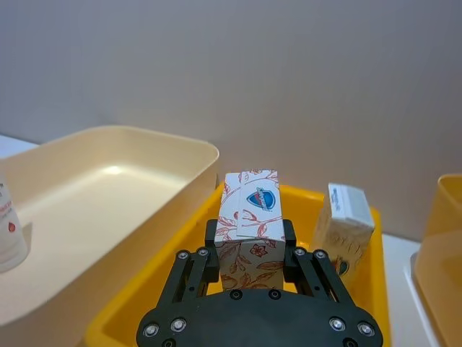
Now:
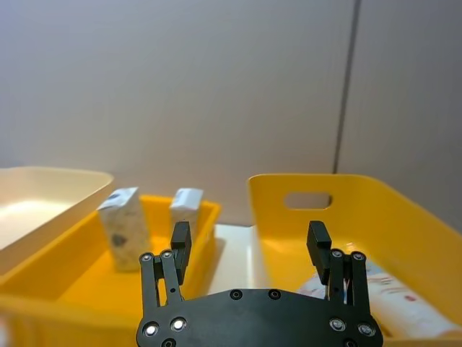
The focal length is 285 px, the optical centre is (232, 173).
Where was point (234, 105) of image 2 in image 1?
[421, 62]
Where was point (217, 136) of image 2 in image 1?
[378, 108]
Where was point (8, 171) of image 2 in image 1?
[101, 130]
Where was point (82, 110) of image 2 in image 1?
[190, 60]
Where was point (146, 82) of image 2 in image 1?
[283, 22]
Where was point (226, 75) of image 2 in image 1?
[420, 12]
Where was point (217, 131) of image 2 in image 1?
[380, 101]
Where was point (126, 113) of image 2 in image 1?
[248, 67]
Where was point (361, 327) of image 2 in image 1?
on the gripper
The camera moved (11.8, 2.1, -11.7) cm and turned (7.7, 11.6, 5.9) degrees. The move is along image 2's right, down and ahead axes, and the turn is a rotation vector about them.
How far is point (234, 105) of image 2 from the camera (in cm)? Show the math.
Match in image 1: (421, 62)
Lens distortion: small
Corrected for the turn = (421, 62) rotated by (-7.7, -11.6, -5.9) degrees = (333, 99)
Shift in x = 333 - 234 = 99 px
Pixels from centre = 333 - 232 = 101 px
Depth = (focal length * move right - pixels from centre * move ahead) / shift = (285 * 11.8 - 101 * (-11.7)) / 99 = (3363 - (-1181.7)) / 99 = 4544.7 / 99 = 45.9 cm
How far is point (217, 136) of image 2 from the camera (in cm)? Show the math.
Match in image 1: (378, 108)
Lens distortion: small
Corrected for the turn = (378, 108) rotated by (-7.7, -11.6, -5.9) degrees = (304, 140)
Shift in x = 304 - 217 = 87 px
Pixels from centre = 304 - 232 = 72 px
Depth = (focal length * move right - pixels from centre * move ahead) / shift = (285 * 11.8 - 72 * (-11.7)) / 87 = (3363 - (-842.4)) / 87 = 4205.4 / 87 = 48.3 cm
